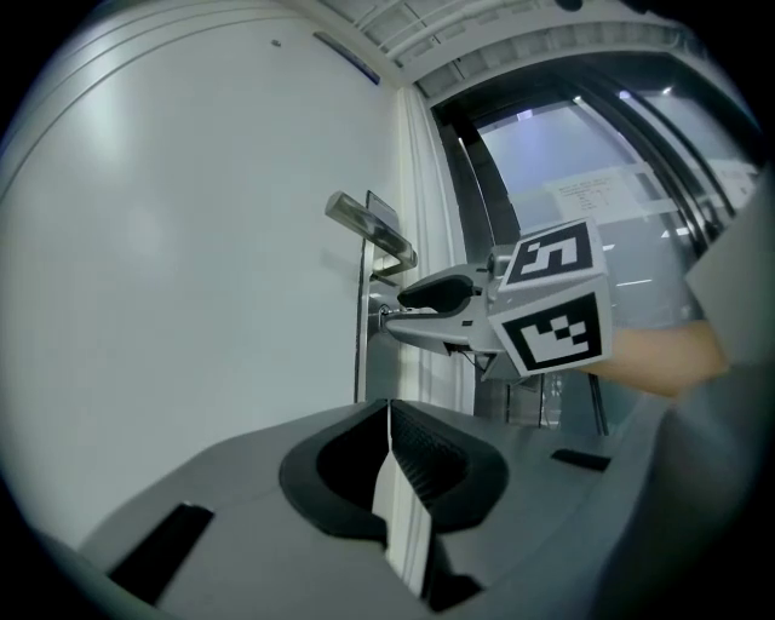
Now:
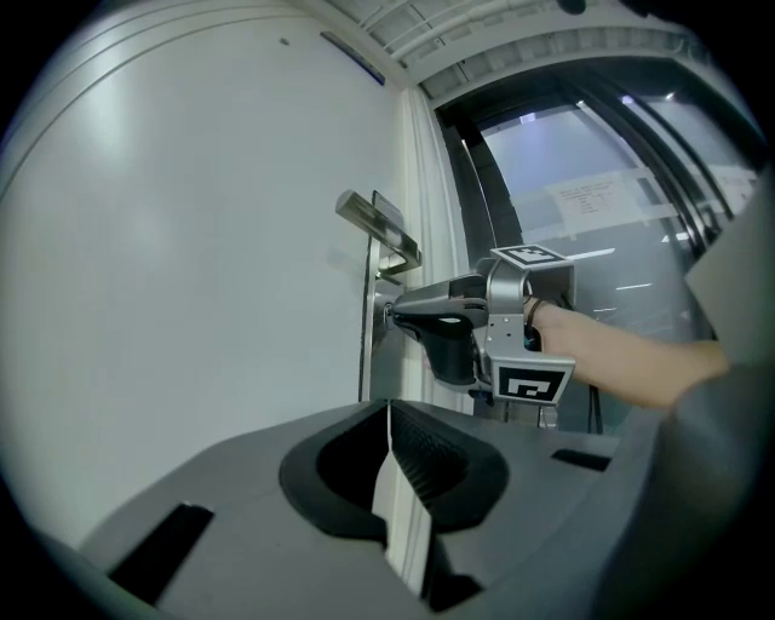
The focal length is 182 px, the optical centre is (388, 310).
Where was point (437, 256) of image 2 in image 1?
[434, 255]
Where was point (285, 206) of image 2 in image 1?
[277, 210]
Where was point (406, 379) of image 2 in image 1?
[403, 379]
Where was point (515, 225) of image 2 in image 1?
[513, 223]
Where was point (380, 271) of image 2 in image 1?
[375, 273]
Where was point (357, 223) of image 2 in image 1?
[349, 225]
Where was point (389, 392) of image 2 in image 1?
[387, 393]
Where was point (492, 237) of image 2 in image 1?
[490, 236]
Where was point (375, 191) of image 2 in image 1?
[370, 192]
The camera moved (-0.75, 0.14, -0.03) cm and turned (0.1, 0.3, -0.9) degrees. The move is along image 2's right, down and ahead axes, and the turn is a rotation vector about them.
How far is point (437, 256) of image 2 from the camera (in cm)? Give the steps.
In image 1: (434, 255)
Lens distortion: small
With the camera's turn undone = (434, 255) rotated by (-0.1, -0.3, 0.9) degrees = (434, 256)
Parallax in x = 434 − 437 = -3 px, too small to triangulate
Depth ≈ 32.4 cm
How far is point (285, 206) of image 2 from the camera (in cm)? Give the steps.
In image 1: (277, 210)
Lens distortion: too large to triangulate
Depth ≈ 15.7 cm
